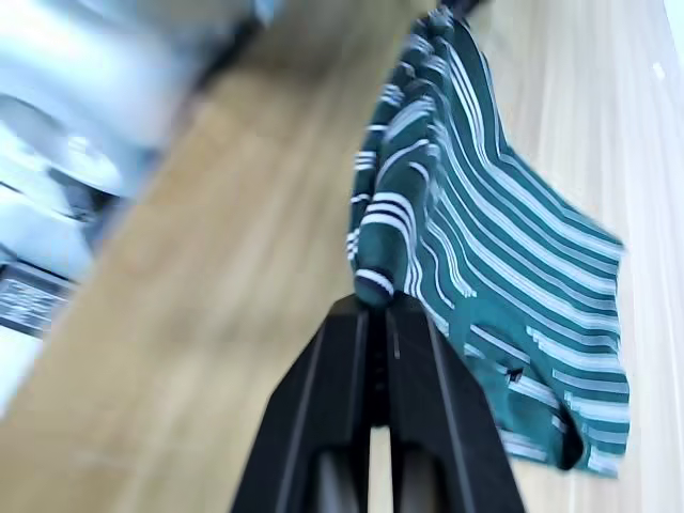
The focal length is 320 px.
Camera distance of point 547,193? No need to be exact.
Approximately 29 centimeters
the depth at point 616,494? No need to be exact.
Approximately 24 centimeters
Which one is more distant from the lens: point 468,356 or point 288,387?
Point 468,356
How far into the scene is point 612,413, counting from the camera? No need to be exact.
Approximately 25 centimeters
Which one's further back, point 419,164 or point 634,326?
Point 634,326
